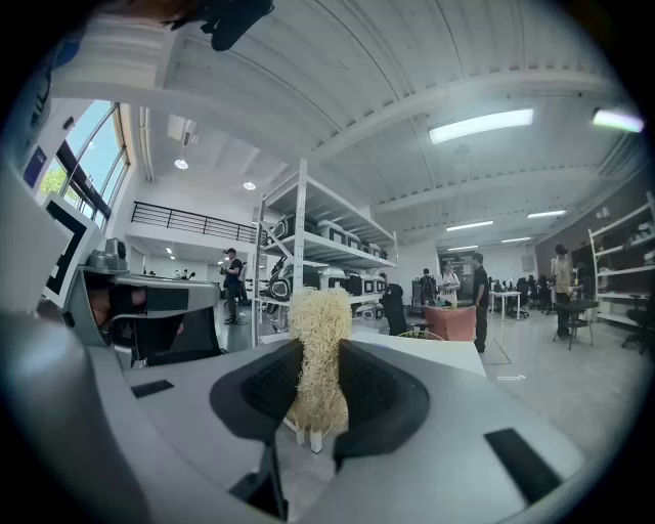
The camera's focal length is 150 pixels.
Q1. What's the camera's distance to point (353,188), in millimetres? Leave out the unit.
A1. 2522

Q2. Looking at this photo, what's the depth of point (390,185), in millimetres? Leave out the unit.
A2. 2437

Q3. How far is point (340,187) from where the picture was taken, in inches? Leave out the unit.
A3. 94.8

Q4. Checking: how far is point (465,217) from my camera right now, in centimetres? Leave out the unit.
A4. 317.9

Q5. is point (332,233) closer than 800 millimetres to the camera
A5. no

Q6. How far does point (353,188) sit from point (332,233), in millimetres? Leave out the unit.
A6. 1731

